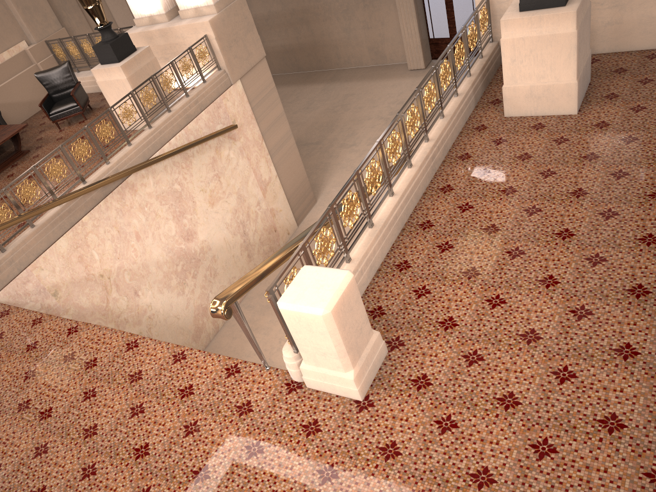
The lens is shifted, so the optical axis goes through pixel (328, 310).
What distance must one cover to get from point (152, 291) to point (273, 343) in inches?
78.3

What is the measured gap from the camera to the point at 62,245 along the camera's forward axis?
22.3ft

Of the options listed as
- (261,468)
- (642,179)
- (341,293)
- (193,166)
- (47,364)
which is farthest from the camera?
(193,166)

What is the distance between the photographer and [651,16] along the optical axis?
5.77 m

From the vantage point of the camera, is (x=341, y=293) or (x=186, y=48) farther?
(x=186, y=48)

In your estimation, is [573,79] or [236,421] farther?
[573,79]

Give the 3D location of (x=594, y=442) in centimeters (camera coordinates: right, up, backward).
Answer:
(146, -73, -310)

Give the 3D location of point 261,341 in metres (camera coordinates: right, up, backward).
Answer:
(-1.05, -0.49, -8.93)

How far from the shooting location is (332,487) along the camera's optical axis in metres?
3.35

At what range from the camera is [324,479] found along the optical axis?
3410 millimetres

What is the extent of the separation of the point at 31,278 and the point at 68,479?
3.37 metres

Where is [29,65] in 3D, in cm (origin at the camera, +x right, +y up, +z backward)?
(-571, 470, -1079)

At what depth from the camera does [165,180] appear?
26.3ft

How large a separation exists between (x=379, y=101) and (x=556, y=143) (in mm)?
9488

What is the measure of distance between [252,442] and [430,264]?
1.97 metres

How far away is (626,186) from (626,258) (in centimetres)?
88

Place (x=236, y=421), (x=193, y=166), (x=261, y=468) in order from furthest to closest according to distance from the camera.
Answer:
(x=193, y=166) → (x=236, y=421) → (x=261, y=468)

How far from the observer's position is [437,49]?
14.4 metres

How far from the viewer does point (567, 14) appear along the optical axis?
493 centimetres

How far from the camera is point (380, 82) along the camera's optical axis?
48.4 feet

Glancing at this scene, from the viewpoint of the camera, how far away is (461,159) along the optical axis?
18.0 ft

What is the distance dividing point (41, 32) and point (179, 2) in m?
3.92

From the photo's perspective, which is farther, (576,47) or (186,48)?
(186,48)
